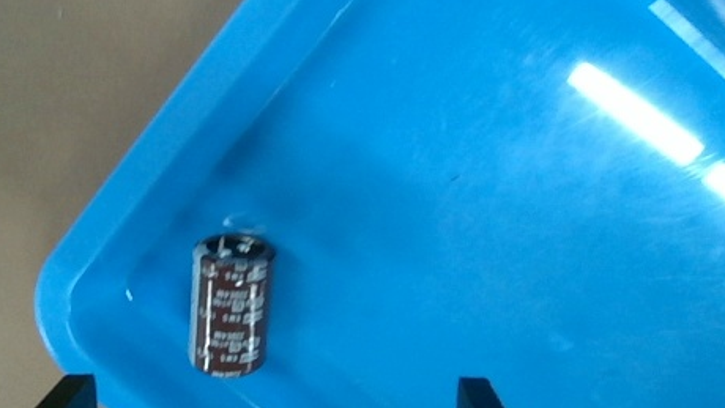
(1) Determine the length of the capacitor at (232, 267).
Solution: 5.1 centimeters
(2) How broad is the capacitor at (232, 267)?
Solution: 2.7 centimeters
